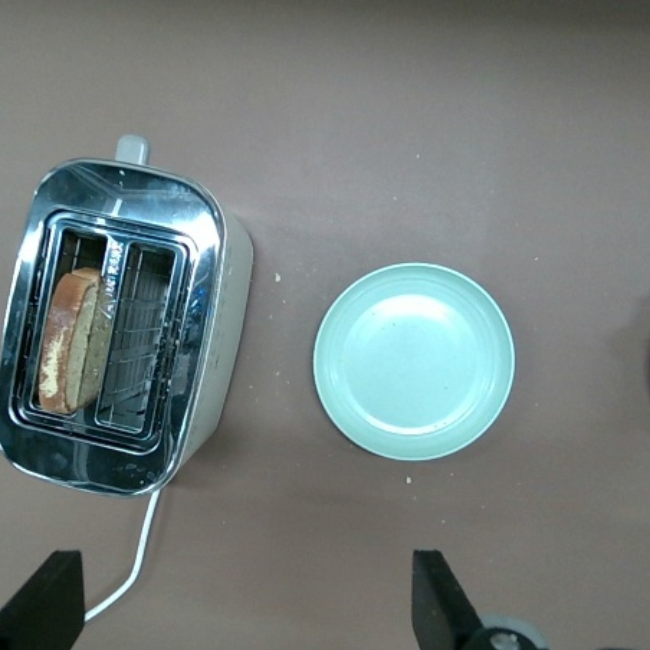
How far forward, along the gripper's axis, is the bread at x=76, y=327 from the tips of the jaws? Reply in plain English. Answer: Only counting the approach direction, the bread at x=76, y=327 is forward of the fingertip plane by 21.7cm.
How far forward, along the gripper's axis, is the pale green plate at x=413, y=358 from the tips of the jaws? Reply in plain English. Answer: Only counting the approach direction, the pale green plate is forward of the fingertip plane by 41.3cm.
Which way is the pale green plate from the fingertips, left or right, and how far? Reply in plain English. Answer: Relative to the jaws, the side-to-side position of the pale green plate is 14.1cm to the right.
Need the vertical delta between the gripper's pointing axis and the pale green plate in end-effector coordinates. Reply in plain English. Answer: The up/down offset of the pale green plate from the tool axis, in the tool frame, is 1.8cm up.
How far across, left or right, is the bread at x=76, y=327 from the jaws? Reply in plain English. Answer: Measured sideways from the fingers, the position of the bread at x=76, y=327 is 13.1cm to the left.
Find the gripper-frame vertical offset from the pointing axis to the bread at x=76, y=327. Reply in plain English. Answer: In gripper coordinates, the vertical delta from the gripper's pointing axis to the bread at x=76, y=327 is 6.0cm up.
